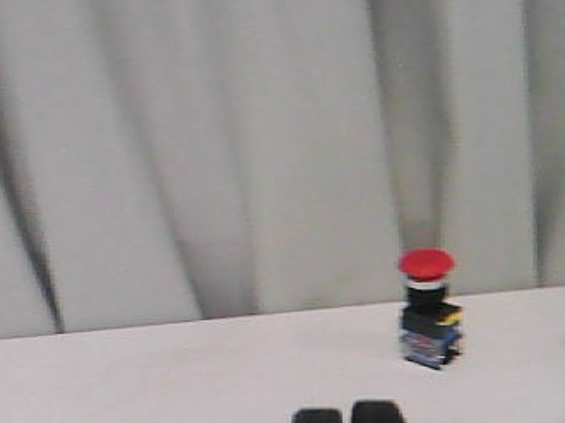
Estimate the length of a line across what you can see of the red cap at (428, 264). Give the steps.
Actual size ≈ 3.5 cm
Endpoints: (399, 264), (452, 264)
Size in pixels = 452 - 399 = 53 px
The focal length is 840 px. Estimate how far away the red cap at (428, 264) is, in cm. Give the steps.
Distance from the camera = focal length * actual size / size in pixels = 840 * 3.5 / 53 = 55.5 cm
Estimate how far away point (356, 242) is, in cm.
65.7
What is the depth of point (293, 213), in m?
0.643
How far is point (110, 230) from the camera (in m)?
0.636
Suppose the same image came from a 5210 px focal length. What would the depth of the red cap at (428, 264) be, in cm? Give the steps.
Distance from the camera = focal length * actual size / size in pixels = 5210 * 3.5 / 53 = 344.1 cm
